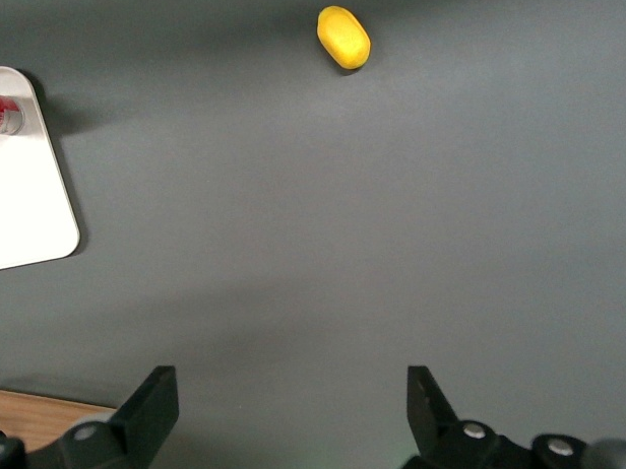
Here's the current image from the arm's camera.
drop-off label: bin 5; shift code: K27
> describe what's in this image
A yellow, lemon-like object lies on a plain grey surface, with part of a white board at the left, a bit of wood at the lower left and black gripper fingers along the bottom.
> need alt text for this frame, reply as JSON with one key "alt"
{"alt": "Wrist camera view of a grey surface with a yellow lemon-like object, a partly visible white board and two black gripper fingers"}
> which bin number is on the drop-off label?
bin 5
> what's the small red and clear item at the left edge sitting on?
It's on a white board or tray with rounded corners.
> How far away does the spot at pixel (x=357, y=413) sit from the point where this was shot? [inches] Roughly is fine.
26 in.
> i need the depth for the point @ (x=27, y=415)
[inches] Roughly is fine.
23 in.
